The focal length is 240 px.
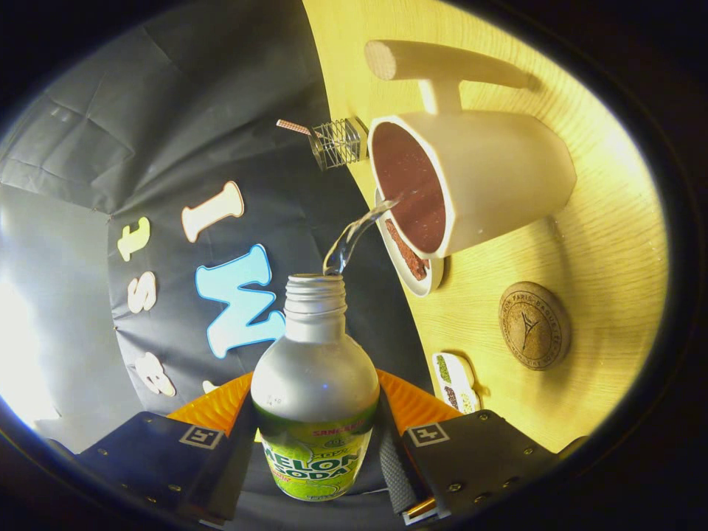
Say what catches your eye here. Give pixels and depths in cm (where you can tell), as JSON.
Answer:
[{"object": "cup", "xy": [479, 181], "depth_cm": 6.7}, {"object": "small white dish", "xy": [417, 269], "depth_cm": 33.5}, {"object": "wooden table", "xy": [575, 295]}, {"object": "bottle", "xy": [314, 387], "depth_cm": 8.4}]

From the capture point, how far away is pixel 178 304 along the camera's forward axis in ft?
2.139

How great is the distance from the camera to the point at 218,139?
26.09 inches

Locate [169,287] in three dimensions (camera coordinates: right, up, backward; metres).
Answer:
(-0.648, -0.084, -0.673)

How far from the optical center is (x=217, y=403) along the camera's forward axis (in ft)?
0.263

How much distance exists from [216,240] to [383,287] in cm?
54.2

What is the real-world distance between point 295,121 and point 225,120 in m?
0.246

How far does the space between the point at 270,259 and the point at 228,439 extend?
62.8 cm

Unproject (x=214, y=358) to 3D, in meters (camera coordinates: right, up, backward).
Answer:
(-0.419, -0.330, -0.600)

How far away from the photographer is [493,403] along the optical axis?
0.703ft

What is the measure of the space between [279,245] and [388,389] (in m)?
0.604

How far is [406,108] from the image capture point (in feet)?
0.672

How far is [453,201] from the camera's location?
0.068 metres

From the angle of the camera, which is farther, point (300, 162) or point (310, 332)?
point (300, 162)

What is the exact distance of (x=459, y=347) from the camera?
0.964ft

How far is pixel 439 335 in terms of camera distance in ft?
1.151

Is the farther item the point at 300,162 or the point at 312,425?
the point at 300,162

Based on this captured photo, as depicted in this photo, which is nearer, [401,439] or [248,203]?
[401,439]
